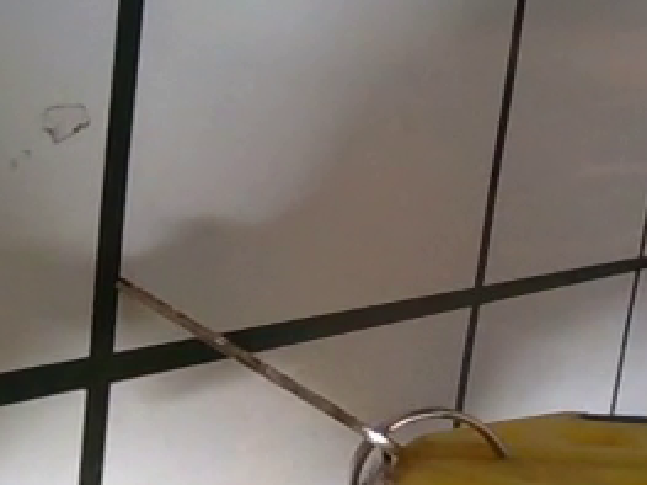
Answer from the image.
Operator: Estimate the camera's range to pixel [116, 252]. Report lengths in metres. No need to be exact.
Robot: 0.12
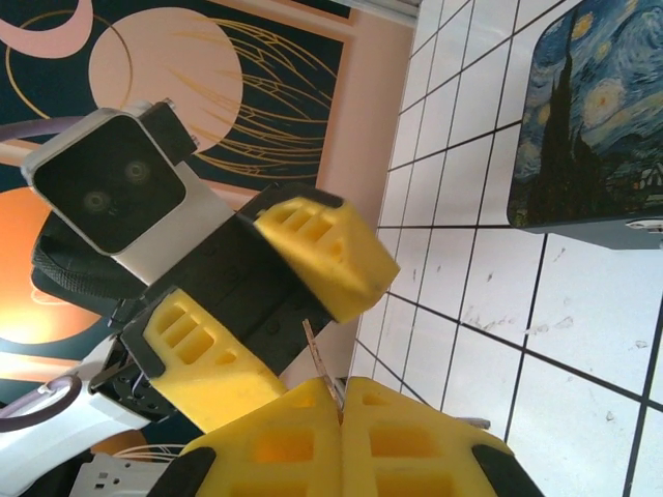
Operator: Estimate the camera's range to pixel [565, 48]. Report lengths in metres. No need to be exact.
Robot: 0.23
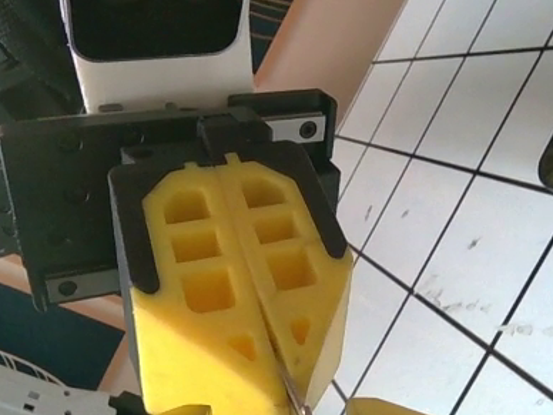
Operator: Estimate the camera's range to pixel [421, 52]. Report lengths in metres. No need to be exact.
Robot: 0.59
